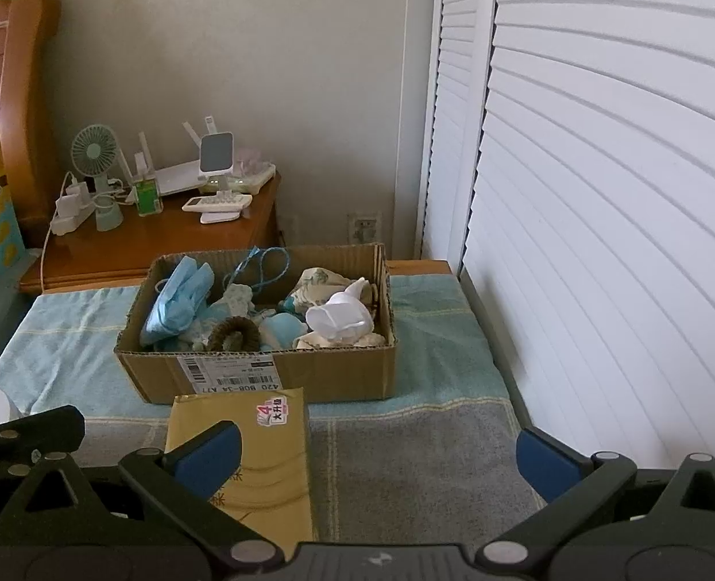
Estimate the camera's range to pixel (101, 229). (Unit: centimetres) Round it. ~75 cm
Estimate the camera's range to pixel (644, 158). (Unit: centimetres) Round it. ~18 cm
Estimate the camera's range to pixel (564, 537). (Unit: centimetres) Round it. ~5 cm
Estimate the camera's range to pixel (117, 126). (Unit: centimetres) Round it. ~86 cm
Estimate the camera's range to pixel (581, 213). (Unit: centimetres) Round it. ~26 cm
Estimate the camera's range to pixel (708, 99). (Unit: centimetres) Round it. ~13 cm
